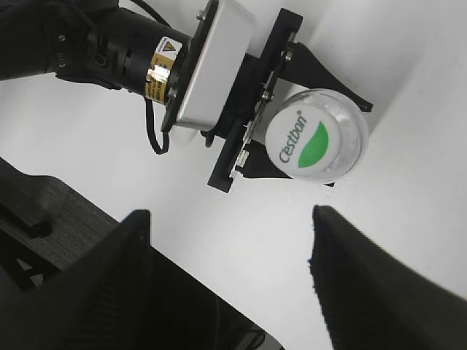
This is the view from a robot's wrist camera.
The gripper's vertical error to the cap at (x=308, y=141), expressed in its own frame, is 21 mm up.
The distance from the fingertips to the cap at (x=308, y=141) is 52 mm.
